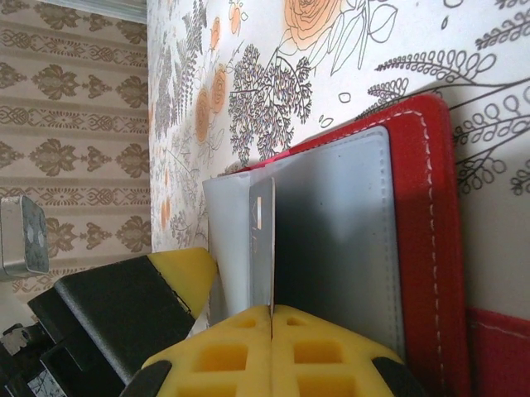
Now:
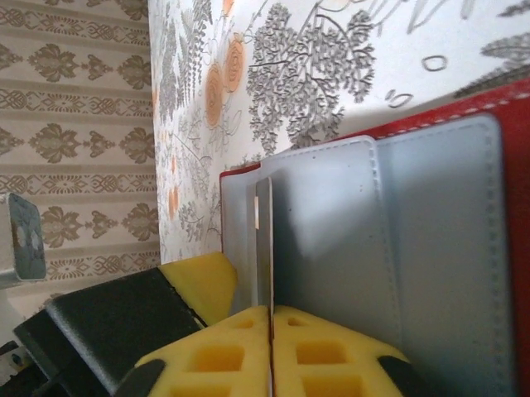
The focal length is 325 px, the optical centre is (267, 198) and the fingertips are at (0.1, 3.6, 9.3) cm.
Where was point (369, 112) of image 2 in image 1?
[309, 131]
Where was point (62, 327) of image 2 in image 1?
[68, 302]
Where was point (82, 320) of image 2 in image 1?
[85, 296]
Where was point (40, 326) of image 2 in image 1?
[50, 300]
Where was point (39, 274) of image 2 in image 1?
[43, 268]
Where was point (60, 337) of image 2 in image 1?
[66, 310]
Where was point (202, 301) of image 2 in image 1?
[184, 286]
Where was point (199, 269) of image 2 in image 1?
[183, 260]
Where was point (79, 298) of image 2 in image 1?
[83, 277]
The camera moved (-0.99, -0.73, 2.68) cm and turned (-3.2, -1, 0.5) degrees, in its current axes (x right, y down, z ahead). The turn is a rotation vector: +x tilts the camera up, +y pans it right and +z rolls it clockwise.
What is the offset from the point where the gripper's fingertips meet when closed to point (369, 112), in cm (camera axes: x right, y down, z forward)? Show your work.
Same point in image 1: (309, 131)
Lens distortion: small
With the camera's turn undone = (309, 131) rotated by (3.2, 1, -0.5) degrees = (315, 111)
Parallax in x = 315 - 369 = -54 px
Pixels from centre = 315 - 267 = 48 px
Depth = (focal length * move right - pixels from centre * move ahead) / parallax = (325 * (-0.99) - 48 * 2.68) / (-54) = (-321.75 - 128.64) / (-54) = -450.39 / (-54) = 8.3 cm
Right of the camera = (x - centre x) * depth / focal length = (369 - 267) * 8.3 / 325 = 2.6 cm
Down from the camera = (y - centre y) * depth / focal length = (112 - 198) * 8.3 / 325 = -2.2 cm
Offset = (right, down, depth) - fingertips = (2.6, -2.2, 8.3) - (0.1, 3.6, 9.3) = (2.5, -5.8, -1.0) cm
If I closed now, would that point be between the fingertips? no
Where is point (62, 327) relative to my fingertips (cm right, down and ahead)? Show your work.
Same point in image 1: (68, 302)
Lens distortion: small
With the camera's turn undone = (68, 302) rotated by (3.2, 1, -0.5) degrees = (80, 283)
Parallax in y = 283 - 327 = -44 px
Pixels from centre = 283 - 198 = 85 px
Depth = (focal length * move down - pixels from centre * move ahead) / parallax = (325 * (-0.73) - 85 * 2.68) / (-44) = (-237.25 - 227.8) / (-44) = -465.05 / (-44) = 10.6 cm
Right of the camera = (x - centre x) * depth / focal length = (62 - 267) * 10.6 / 325 = -6.7 cm
Down from the camera = (y - centre y) * depth / focal length = (327 - 198) * 10.6 / 325 = 4.2 cm
Offset = (right, down, depth) - fingertips = (-6.7, 4.2, 10.6) - (0.1, 3.6, 9.3) = (-6.8, 0.6, 1.3) cm
If I closed now, would that point be between the fingertips? no
